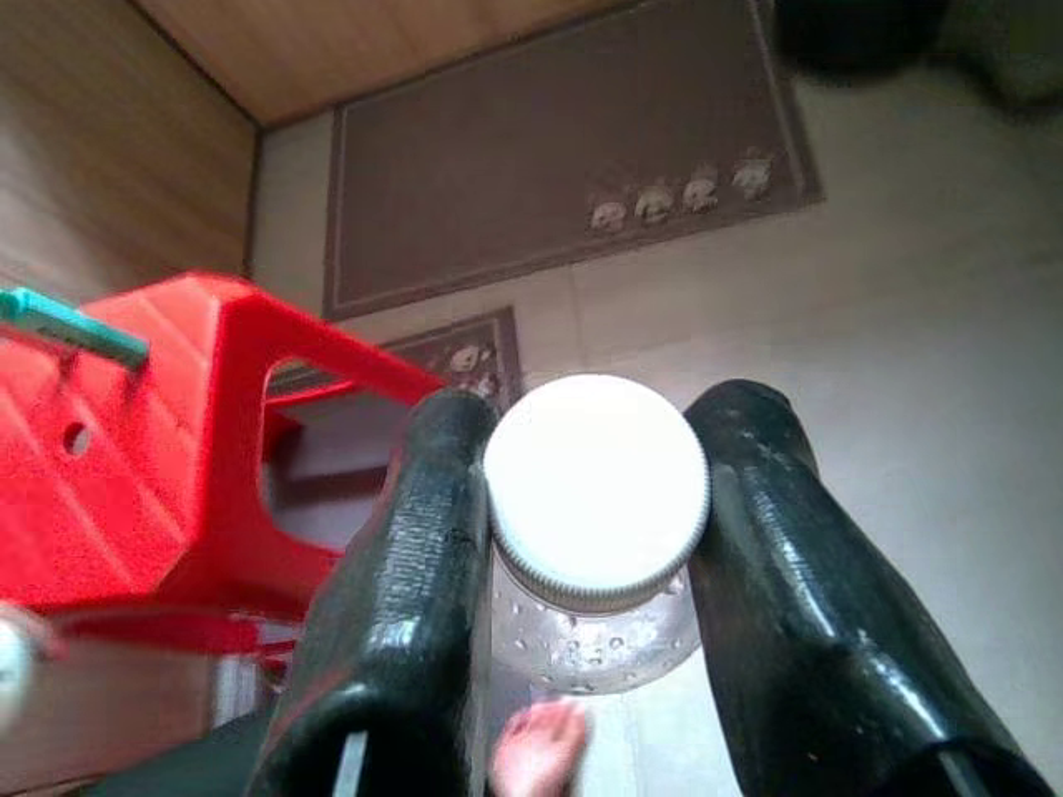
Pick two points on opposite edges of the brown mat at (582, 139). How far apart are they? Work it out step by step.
Real size ≈ 73.4 cm
Edge pixels: (330, 200), (790, 89)
Size in the image = sqrt((790 - 330)^2 + (200 - 89)^2) = 473 px
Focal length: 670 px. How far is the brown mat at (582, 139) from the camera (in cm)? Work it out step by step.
Depth = focal length * real size / size in the image = 670 * 73.4 / 473 = 104.0 cm
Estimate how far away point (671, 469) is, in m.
0.078
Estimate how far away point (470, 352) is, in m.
0.953
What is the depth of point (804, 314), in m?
0.844
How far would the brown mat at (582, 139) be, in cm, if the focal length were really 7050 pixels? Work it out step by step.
Depth = focal length * real size / size in the image = 7050 * 73.4 / 473 = 1094.0 cm
